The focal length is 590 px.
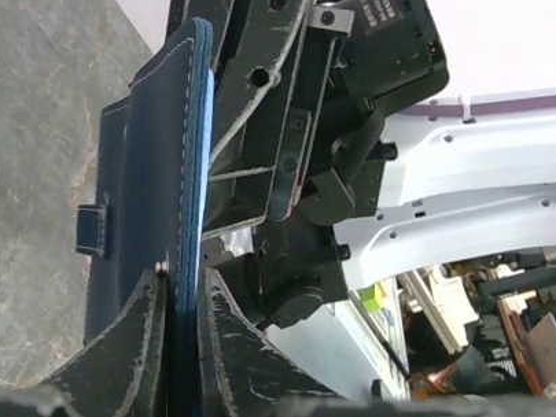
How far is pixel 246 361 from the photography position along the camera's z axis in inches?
3.51

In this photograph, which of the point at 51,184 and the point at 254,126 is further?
the point at 51,184

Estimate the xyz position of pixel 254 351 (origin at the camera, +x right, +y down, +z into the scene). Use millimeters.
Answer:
(-4, 22, 93)

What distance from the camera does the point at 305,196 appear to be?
375 millimetres

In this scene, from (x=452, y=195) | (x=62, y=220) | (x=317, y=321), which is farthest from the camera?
(x=317, y=321)

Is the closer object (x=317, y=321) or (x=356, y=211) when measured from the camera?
(x=356, y=211)

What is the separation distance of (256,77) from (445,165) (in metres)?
0.203

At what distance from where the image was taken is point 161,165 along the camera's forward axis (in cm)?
13.4

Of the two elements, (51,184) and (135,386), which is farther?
(51,184)

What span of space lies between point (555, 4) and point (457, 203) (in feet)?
1.148

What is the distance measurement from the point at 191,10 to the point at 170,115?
124 mm

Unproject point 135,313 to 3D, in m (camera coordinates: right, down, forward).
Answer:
(-0.027, 0.020, 0.109)

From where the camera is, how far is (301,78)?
0.272m

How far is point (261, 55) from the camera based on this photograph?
23.4cm

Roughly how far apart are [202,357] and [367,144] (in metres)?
0.288

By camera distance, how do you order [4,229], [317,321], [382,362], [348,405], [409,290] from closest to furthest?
[348,405] < [4,229] < [317,321] < [382,362] < [409,290]

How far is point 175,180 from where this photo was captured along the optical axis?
0.126 metres

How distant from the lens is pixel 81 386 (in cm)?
7.7

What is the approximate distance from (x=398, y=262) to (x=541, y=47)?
384 mm

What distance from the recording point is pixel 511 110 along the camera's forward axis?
1.328ft

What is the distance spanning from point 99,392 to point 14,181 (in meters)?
0.361

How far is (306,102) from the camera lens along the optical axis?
274 millimetres

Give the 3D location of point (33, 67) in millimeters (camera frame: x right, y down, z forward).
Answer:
(-203, -117, 467)
